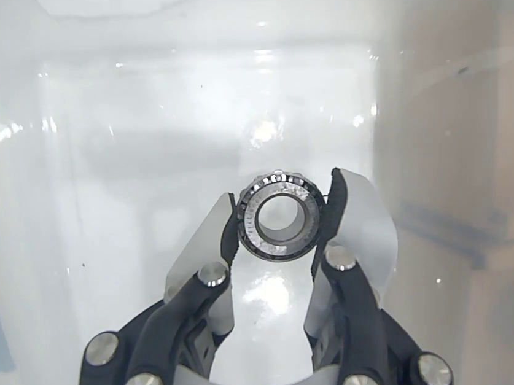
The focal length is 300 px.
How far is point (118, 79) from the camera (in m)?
0.14
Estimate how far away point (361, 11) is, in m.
0.14
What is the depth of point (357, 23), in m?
0.14
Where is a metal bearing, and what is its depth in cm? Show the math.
Location: (285, 244)
Endpoints: (270, 259), (287, 173)
Span in pixels = √((287 − 270)² + (259 − 173)²) = 88 px
Real span ≈ 3.6 cm
Distance = focal length × real span ÷ span in pixels = 300 × 3.6 ÷ 88 = 12.3 cm
